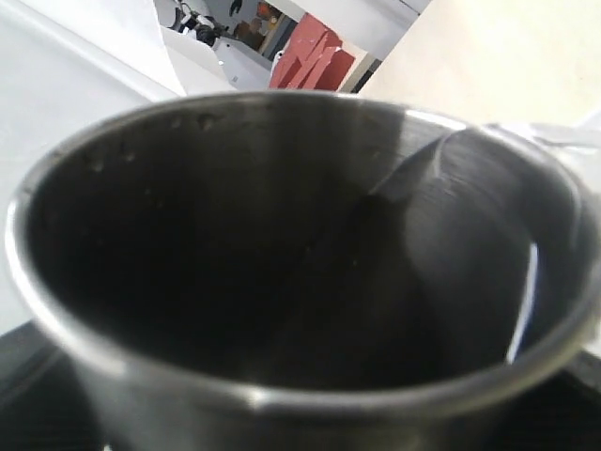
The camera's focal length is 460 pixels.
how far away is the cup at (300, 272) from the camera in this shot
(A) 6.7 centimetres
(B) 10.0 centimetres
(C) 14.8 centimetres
(C)
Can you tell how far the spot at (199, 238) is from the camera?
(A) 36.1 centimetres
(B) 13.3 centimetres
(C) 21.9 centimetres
(B)
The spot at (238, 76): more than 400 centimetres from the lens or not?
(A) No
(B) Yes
(A)
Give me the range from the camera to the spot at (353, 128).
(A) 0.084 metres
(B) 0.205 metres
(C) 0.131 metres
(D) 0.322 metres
(C)
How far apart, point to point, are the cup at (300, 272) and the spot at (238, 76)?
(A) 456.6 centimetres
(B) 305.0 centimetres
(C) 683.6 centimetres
(B)
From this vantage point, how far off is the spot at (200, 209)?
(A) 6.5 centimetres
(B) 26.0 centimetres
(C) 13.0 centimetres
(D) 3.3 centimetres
(C)
